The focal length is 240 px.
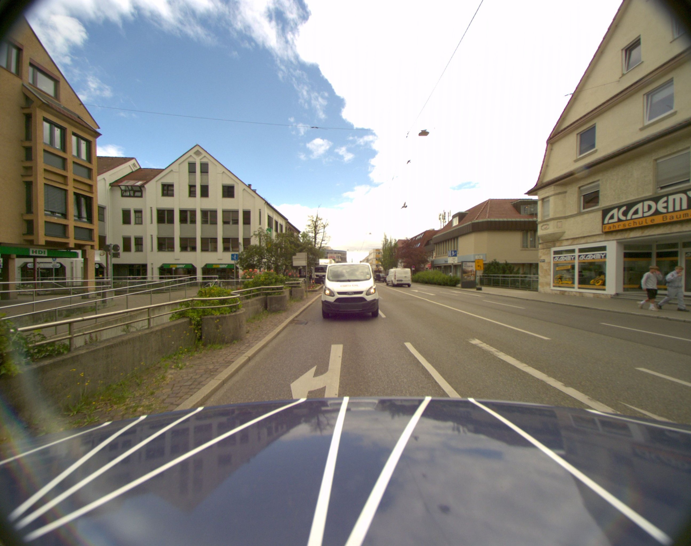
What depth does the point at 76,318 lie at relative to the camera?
10963 millimetres

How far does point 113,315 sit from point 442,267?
1733 inches

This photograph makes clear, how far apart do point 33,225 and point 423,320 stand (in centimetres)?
1851

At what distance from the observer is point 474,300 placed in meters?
13.9

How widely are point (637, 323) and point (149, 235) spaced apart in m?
39.6

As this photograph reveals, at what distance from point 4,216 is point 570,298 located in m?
29.1

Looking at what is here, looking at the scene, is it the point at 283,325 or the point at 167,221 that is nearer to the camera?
the point at 283,325

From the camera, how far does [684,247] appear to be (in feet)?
40.0

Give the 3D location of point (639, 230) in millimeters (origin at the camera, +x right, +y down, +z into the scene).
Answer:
(13452, -2062, 11151)

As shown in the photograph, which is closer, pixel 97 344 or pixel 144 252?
pixel 97 344

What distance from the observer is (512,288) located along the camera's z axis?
24628mm

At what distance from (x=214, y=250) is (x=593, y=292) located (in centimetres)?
3412

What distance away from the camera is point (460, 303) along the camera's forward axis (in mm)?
12476

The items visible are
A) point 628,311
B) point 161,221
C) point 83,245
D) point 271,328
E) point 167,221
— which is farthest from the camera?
point 161,221

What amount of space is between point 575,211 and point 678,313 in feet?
25.3

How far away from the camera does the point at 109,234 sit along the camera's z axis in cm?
2861

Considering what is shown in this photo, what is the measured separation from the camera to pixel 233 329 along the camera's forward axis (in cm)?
524

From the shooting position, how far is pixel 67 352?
8.98 feet

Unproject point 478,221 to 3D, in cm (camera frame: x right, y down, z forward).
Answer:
(1673, -692, 3077)

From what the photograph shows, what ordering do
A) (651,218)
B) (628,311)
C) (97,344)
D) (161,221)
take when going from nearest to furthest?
(97,344) < (628,311) < (651,218) < (161,221)

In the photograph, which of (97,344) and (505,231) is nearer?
(97,344)

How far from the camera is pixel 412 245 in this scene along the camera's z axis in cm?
4585

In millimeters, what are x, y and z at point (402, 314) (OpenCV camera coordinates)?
(2159, 1537, 9496)
